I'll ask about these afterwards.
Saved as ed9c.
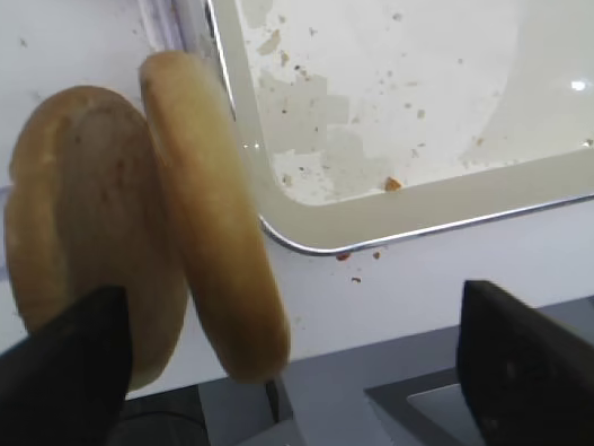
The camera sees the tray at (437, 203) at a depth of 0.211 m.
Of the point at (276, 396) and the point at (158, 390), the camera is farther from the point at (276, 396).
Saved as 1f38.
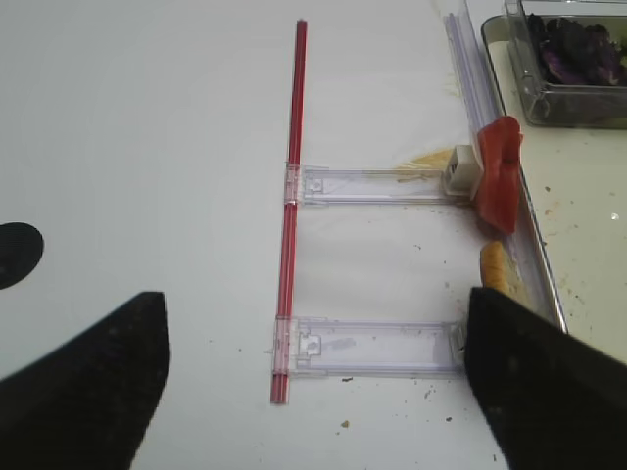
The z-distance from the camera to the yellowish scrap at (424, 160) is 0.420 m.
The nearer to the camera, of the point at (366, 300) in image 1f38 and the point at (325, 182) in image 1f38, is the point at (366, 300) in image 1f38.
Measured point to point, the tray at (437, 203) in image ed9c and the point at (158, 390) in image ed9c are 0.142 m apart.
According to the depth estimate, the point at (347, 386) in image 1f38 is 0.317 m from the camera.
